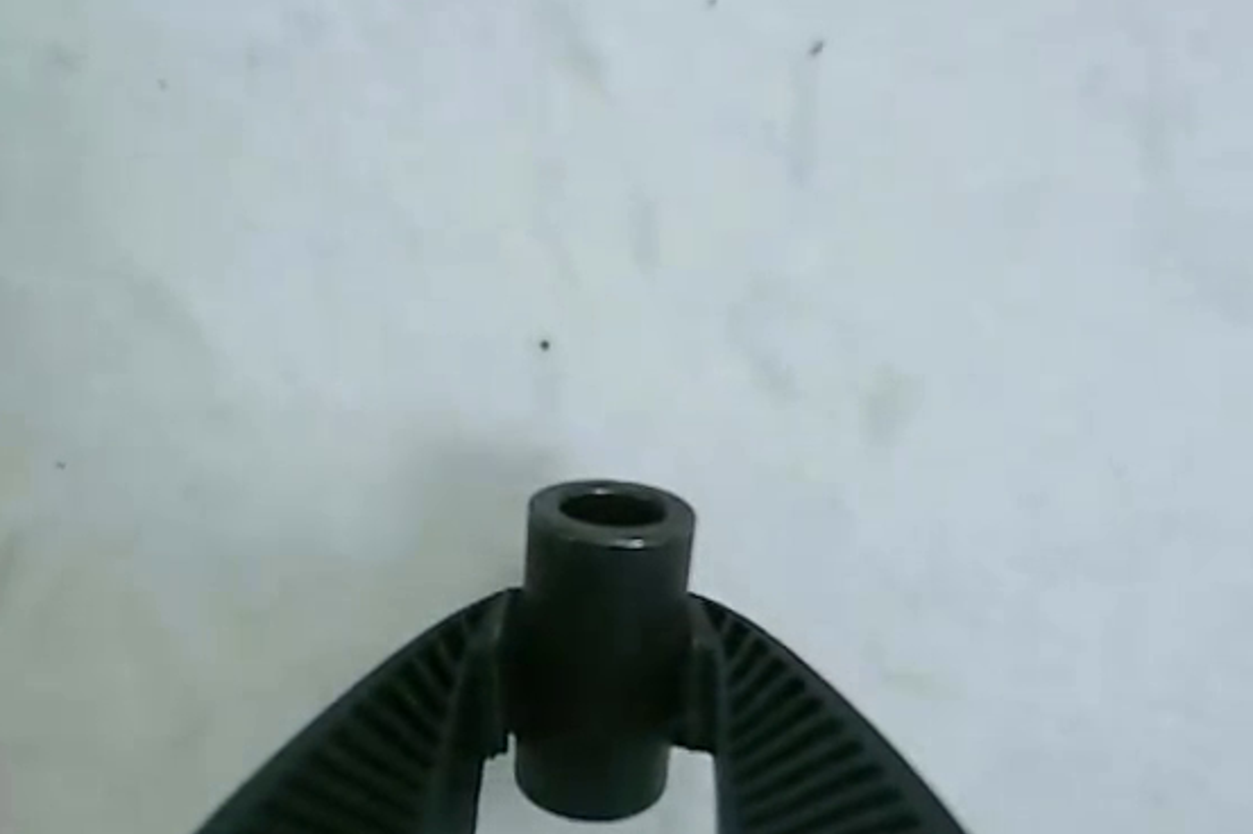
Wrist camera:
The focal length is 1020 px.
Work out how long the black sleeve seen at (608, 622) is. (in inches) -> around 1.6 inches
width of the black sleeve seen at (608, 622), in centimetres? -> 2.2 centimetres or so.
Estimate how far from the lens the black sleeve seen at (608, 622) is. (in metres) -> Approximately 0.113 metres.
